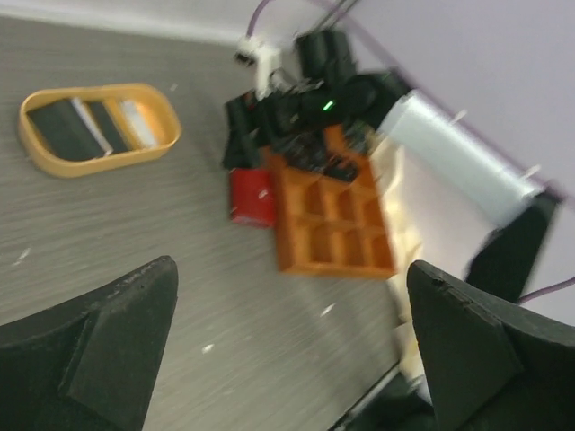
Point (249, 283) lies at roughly 0.590 m from the camera.
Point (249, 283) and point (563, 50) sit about 0.635 m from each other.
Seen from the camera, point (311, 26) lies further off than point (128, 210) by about 0.381 m.
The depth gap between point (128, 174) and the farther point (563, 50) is 0.084 m.
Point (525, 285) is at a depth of 0.385 m.
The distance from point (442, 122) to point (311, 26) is 0.595 m.
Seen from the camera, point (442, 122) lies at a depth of 0.422 m.
